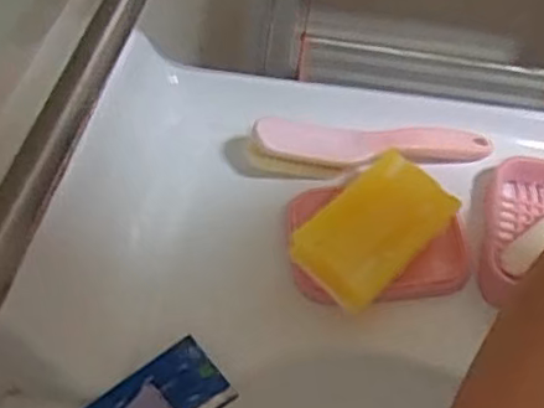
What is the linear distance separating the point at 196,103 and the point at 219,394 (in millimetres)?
247

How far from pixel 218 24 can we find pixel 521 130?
1.690 feet

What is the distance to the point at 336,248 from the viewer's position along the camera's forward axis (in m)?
0.497

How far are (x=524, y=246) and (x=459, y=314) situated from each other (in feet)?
0.235

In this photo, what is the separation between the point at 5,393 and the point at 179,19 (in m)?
0.653

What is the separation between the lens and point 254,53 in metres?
1.047

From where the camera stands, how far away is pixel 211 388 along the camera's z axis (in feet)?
1.521

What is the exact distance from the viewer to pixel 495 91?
0.945 m

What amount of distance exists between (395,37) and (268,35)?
6.87 inches

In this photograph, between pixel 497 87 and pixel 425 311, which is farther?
pixel 497 87

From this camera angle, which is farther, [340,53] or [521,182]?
[340,53]

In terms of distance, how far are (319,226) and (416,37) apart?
1.807 ft

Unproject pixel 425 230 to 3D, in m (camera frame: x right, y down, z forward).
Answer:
(0.107, 0.018, 0.516)

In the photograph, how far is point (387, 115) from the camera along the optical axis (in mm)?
627

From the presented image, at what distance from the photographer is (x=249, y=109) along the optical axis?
0.616 m

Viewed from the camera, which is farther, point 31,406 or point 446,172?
point 446,172

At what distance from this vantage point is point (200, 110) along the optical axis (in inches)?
23.89

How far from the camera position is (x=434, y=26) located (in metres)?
0.955

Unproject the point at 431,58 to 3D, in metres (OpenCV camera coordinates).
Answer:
(0.205, -0.186, 0.934)

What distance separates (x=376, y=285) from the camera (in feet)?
1.633

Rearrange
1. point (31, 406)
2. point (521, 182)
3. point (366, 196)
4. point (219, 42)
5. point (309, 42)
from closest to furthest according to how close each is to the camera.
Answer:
1. point (31, 406)
2. point (366, 196)
3. point (521, 182)
4. point (309, 42)
5. point (219, 42)

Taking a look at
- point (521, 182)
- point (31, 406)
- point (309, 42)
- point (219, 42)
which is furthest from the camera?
point (219, 42)

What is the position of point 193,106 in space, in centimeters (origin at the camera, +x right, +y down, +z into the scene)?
(-6.4, -8.0, 60.4)
